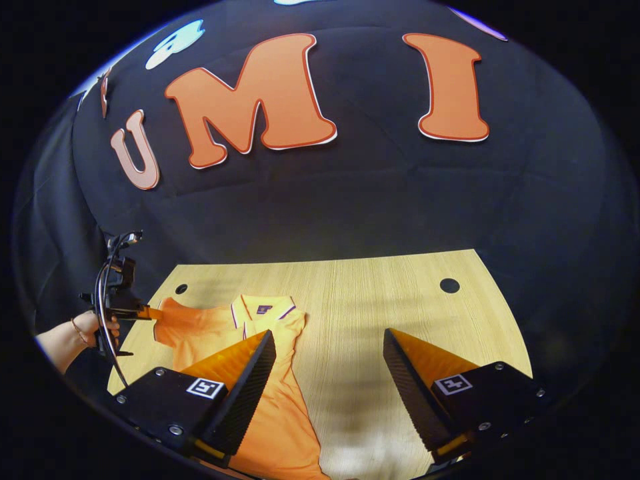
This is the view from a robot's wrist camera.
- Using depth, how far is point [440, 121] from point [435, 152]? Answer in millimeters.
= 79
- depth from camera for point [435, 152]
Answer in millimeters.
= 353
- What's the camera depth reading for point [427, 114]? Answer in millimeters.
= 296
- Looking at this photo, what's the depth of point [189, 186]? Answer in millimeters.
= 502
